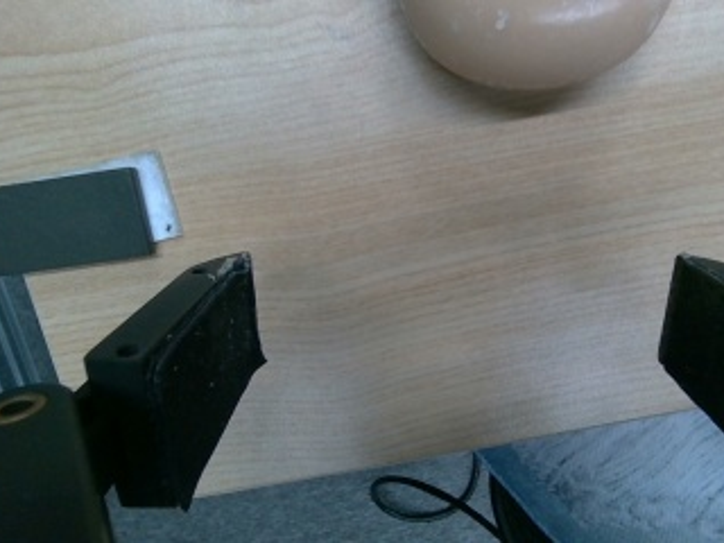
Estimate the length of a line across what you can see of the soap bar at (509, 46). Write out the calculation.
Physical span ≈ 4.1 cm
Opposite edges: (421, 46), (639, 46)
Span in pixels = 639 − 421 = 218 px
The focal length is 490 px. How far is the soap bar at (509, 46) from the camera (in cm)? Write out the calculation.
Depth = focal length × physical span ÷ span in pixels = 490 × 4.1 ÷ 218 = 9.2 cm
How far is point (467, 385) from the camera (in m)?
0.123
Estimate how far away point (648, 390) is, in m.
0.123
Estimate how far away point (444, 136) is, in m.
0.111
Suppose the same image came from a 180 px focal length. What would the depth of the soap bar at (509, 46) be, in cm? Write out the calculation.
Depth = focal length × physical span ÷ span in pixels = 180 × 4.1 ÷ 218 = 3.4 cm
